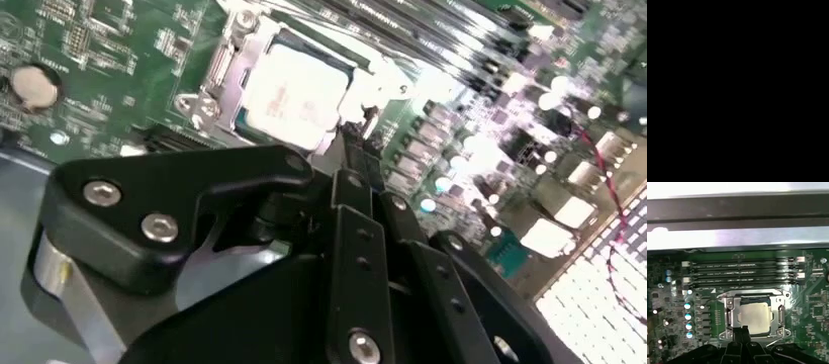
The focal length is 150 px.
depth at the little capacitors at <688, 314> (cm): 19.9
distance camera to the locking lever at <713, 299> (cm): 20.8
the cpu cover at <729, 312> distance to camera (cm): 20.5
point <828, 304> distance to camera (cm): 21.9
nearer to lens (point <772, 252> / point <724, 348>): point <724, 348>
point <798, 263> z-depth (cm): 19.6
